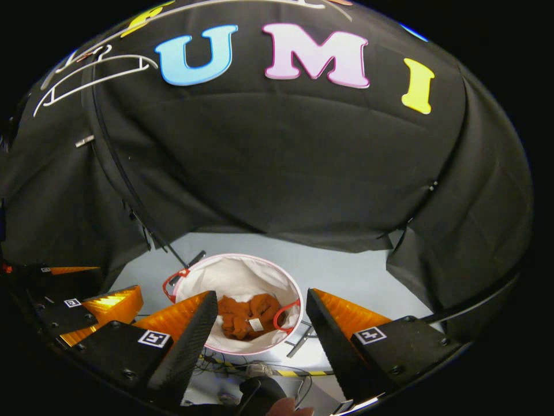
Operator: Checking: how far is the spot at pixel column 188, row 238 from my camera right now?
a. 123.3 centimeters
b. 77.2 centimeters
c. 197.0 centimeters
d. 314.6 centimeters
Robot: a.
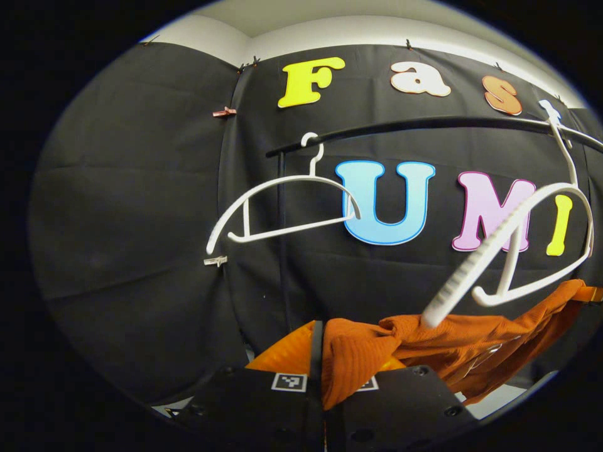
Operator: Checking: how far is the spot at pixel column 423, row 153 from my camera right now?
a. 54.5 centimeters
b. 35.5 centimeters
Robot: a.
